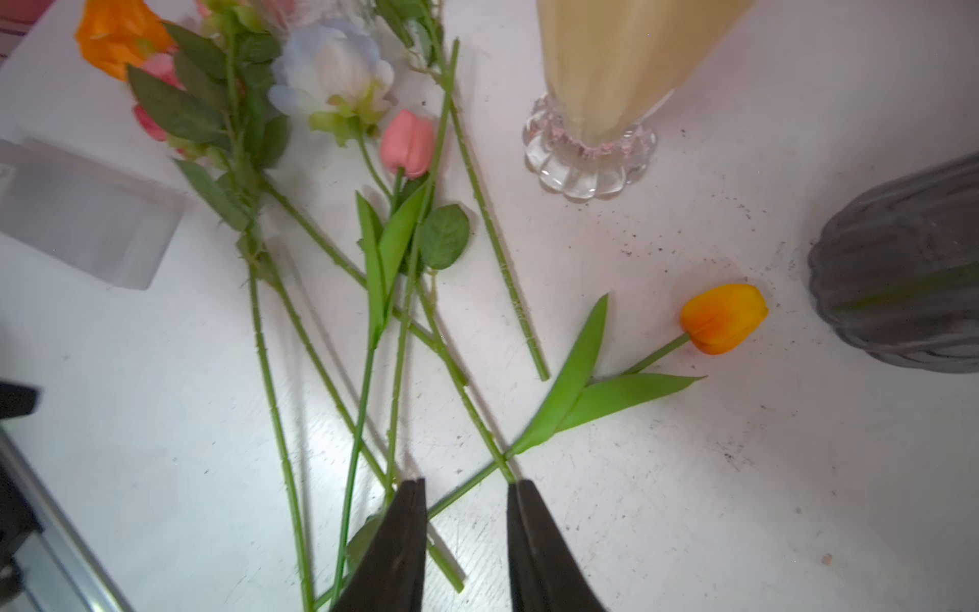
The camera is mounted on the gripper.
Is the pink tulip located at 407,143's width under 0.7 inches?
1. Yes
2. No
2
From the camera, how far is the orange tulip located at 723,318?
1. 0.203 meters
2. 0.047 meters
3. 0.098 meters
1
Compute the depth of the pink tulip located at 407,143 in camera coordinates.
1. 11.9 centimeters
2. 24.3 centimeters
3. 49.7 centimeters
2
